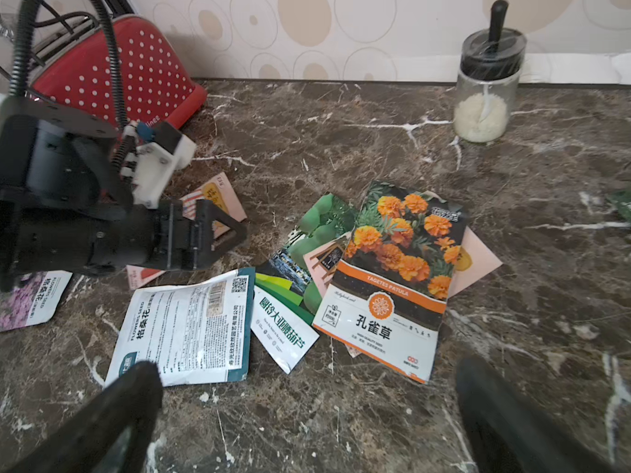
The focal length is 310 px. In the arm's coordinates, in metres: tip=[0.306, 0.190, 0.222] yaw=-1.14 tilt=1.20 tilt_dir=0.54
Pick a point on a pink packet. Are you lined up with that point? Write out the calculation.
Pink packet: at (483, 254)
Spot straight below the gripper: (379, 447)
Error right in the picture ~ 0.125 m
Error up in the picture ~ 0.146 m
Picture right, in the arm's axes = (cos(yaw), sin(yaw)) = (cos(-1.14), sin(-1.14)) = (0.418, -0.909)
Picture up, in the arm's axes = (-sin(yaw), cos(yaw)) = (0.909, 0.418)
Move = error right * picture right + error up * picture up = 0.125 * (0.418, -0.909) + 0.146 * (0.909, 0.418) = (0.185, -0.053) m
Target = tip + move = (0.306, 0.190) + (0.185, -0.053) = (0.491, 0.137) m
Distance to move = sqrt(0.185**2 + (-0.053)**2) = 0.192 m
Lined up (within 0.02 m)? 0.192 >= 0.02, so no
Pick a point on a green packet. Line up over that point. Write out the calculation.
Green packet: at (321, 220)
Spot straight below the gripper: (379, 447)
Error right in the picture ~ -0.041 m
Error up in the picture ~ 0.211 m
Picture right, in the arm's axes = (cos(yaw), sin(yaw)) = (cos(-1.14), sin(-1.14)) = (0.418, -0.909)
Picture up, in the arm's axes = (-sin(yaw), cos(yaw)) = (0.909, 0.418)
Move = error right * picture right + error up * picture up = -0.041 * (0.418, -0.909) + 0.211 * (0.909, 0.418) = (0.175, 0.125) m
Target = tip + move = (0.306, 0.190) + (0.175, 0.125) = (0.481, 0.315) m
Distance to move = sqrt(0.175**2 + 0.125**2) = 0.215 m
Lined up already (within 0.02 m)? 0.215 >= 0.02, so no
